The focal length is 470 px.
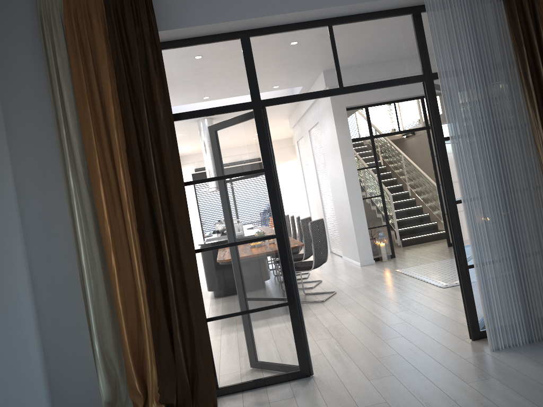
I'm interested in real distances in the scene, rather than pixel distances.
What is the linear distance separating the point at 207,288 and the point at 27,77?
77.4 inches

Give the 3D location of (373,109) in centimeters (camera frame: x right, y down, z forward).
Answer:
(177, -143, 821)

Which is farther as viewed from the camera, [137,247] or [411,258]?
[411,258]

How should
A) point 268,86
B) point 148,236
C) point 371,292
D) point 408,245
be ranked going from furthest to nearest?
1. point 408,245
2. point 371,292
3. point 268,86
4. point 148,236

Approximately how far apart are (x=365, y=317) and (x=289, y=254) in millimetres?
1752

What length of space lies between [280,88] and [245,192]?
2.79ft

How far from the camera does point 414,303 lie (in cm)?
506

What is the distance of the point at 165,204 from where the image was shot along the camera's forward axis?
3211 mm

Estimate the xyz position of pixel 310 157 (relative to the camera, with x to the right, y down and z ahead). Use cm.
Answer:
(87, -76, 1055)

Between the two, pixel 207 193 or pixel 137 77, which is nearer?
pixel 137 77

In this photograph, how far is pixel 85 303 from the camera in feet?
10.4

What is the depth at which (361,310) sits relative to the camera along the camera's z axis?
517 centimetres

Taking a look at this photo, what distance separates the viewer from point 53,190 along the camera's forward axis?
3.24 m

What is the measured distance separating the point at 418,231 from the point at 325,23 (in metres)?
6.71

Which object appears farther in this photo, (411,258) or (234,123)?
(411,258)

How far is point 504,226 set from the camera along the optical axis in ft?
11.4

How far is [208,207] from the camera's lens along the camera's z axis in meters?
3.56

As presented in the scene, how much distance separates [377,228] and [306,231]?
5.81ft

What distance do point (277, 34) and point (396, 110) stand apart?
200 inches

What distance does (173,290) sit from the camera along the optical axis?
3.14 meters

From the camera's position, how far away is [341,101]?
7.97 m

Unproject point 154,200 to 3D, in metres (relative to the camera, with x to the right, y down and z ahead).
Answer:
(-0.81, 0.06, 3.24)

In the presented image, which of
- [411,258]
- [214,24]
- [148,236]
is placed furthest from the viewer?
[411,258]
